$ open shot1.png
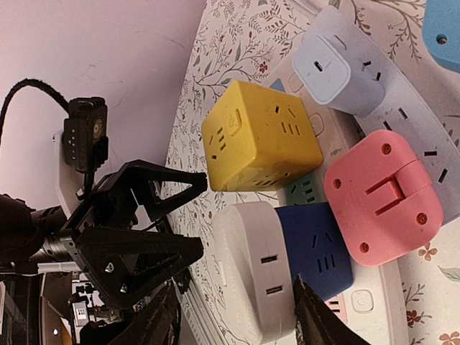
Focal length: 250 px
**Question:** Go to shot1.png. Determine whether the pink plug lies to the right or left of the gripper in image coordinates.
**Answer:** Right

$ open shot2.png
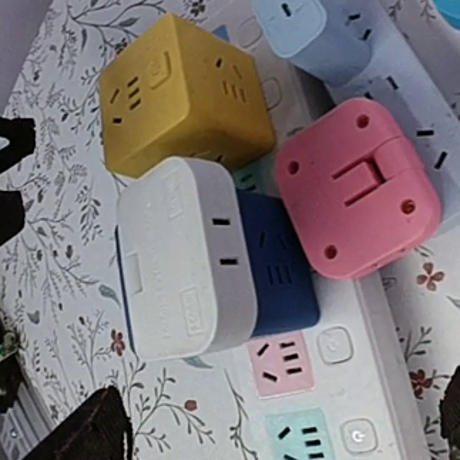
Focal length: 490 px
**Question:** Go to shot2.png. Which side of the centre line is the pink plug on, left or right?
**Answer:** Right

